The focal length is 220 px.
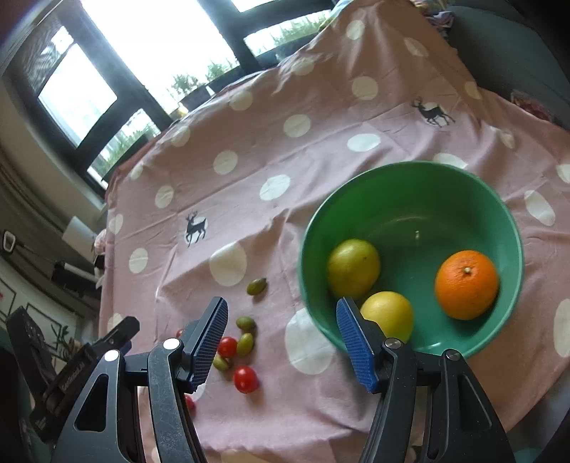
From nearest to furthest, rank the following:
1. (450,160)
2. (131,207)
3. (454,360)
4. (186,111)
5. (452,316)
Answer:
(454,360)
(452,316)
(450,160)
(131,207)
(186,111)

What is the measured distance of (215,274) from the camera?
1.087ft

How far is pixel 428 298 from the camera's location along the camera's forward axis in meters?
0.183

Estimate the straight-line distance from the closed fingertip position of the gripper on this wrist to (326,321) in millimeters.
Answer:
60

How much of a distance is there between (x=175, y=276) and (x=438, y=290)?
388mm

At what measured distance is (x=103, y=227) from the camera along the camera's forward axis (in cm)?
104.6

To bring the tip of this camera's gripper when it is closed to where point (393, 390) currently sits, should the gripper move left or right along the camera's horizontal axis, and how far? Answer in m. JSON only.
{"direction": "right", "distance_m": 0.033}

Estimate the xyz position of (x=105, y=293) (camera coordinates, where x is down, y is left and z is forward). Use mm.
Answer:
(132, 469, 430)

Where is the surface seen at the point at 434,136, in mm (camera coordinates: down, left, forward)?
(-196, -277, 297)

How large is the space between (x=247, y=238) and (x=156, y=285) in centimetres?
27.1

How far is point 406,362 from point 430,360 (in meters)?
0.014

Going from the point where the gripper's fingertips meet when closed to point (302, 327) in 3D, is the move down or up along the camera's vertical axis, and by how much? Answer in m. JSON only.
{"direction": "down", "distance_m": 0.048}

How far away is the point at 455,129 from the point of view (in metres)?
0.298

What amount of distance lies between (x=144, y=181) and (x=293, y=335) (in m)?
0.621

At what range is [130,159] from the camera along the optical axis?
1.989 feet

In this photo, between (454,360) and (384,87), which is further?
(384,87)

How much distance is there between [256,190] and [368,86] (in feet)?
1.245

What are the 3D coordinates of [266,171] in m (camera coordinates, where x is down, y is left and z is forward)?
(-0.157, 0.037, 0.463)

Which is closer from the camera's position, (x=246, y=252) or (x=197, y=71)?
(x=246, y=252)

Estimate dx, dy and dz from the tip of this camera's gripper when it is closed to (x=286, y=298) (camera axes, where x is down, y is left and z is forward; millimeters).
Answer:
(27, -2, 122)

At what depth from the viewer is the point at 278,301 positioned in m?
0.260

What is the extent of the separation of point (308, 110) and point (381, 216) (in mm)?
379

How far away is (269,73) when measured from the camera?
0.491 m

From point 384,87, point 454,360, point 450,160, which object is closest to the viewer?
point 454,360

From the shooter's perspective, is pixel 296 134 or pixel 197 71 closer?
pixel 296 134

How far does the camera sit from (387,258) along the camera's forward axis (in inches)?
8.97

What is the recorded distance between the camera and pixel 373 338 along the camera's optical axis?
79 millimetres
